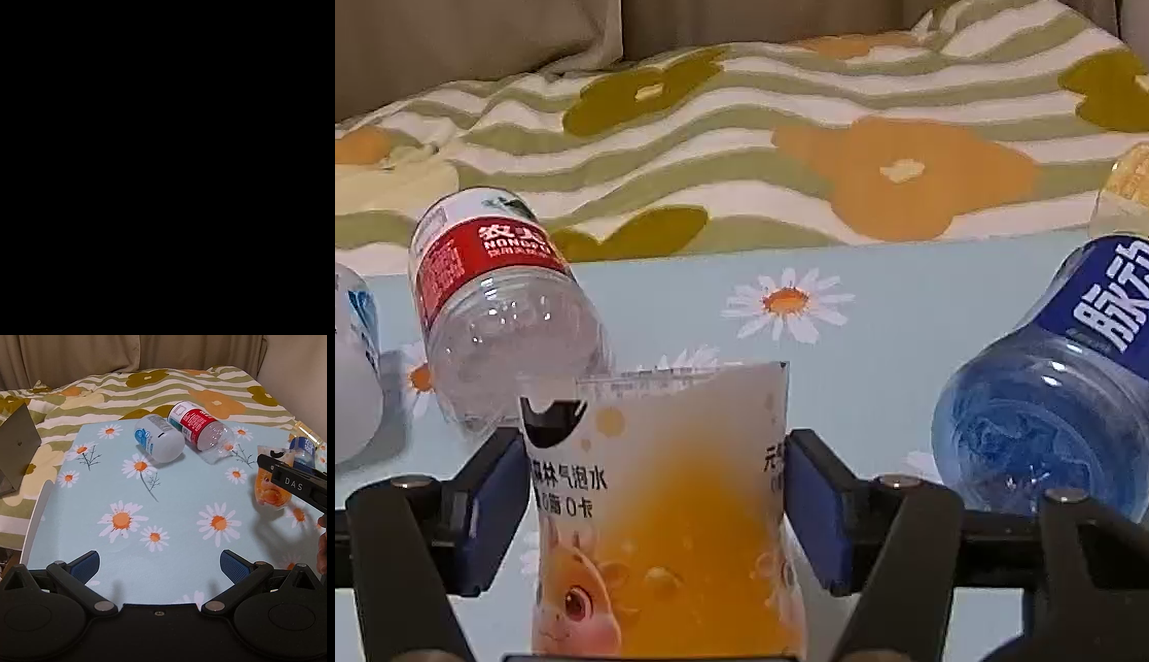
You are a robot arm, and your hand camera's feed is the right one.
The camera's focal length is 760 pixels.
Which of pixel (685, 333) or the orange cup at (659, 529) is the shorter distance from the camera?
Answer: the orange cup at (659, 529)
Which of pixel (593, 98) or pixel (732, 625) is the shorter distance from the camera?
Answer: pixel (732, 625)
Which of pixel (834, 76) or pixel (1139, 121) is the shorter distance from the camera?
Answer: pixel (1139, 121)
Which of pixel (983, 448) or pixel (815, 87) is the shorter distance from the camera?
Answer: pixel (983, 448)
